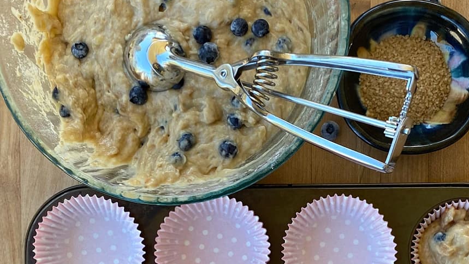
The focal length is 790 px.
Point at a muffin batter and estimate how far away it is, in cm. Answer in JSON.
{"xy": [199, 28], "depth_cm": 49.6}
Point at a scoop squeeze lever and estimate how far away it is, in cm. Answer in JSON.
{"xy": [170, 59], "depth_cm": 48.1}
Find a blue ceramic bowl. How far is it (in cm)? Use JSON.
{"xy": [455, 56], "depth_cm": 59.2}
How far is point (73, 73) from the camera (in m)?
0.505
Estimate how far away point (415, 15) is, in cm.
58.6
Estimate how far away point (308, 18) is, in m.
0.516
